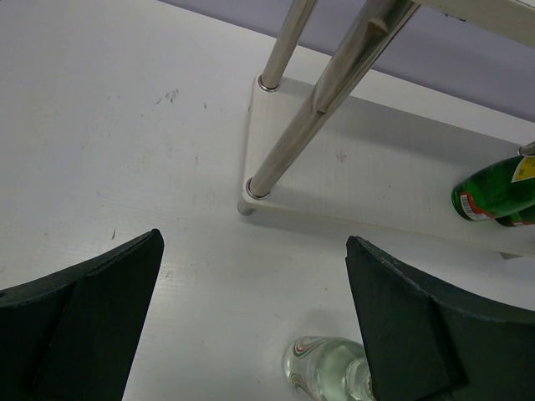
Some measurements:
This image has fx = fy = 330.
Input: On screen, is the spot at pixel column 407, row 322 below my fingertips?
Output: Yes.
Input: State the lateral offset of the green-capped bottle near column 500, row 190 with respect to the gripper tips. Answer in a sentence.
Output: That's 29.7 centimeters to the right.
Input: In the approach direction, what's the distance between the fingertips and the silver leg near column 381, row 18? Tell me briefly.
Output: Estimated 9.7 centimeters.
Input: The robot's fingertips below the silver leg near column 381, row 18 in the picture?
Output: Yes.
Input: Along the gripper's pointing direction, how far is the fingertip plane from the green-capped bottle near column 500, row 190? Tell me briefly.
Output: 19.3 centimeters along the approach axis.
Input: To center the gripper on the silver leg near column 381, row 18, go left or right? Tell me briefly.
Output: Confirmed: right.
